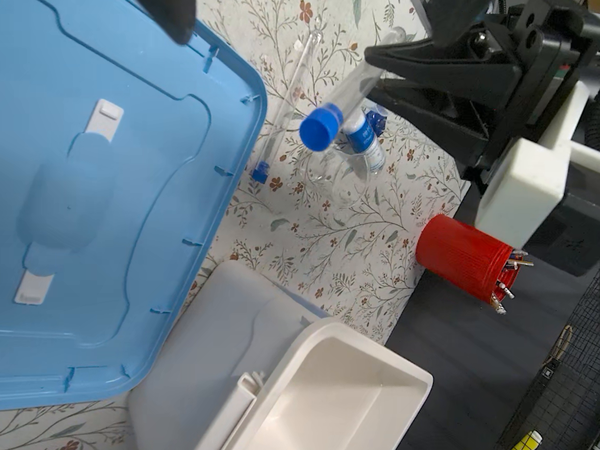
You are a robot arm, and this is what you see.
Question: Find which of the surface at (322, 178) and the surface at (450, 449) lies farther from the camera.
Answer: surface at (450, 449)

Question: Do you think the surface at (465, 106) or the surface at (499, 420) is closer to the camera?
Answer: surface at (465, 106)

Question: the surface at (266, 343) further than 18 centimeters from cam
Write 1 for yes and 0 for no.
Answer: 1

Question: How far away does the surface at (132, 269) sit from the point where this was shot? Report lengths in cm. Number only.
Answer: 33.4

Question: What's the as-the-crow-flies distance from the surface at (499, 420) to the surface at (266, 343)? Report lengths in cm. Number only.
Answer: 55.0

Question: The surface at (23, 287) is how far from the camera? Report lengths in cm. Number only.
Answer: 28.5

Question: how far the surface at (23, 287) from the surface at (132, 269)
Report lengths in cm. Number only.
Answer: 7.9

